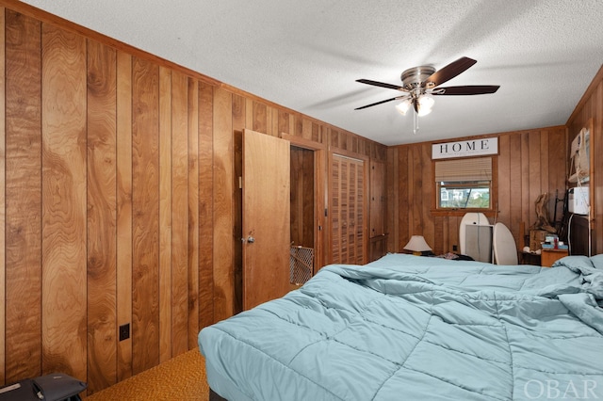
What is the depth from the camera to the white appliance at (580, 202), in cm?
314.3
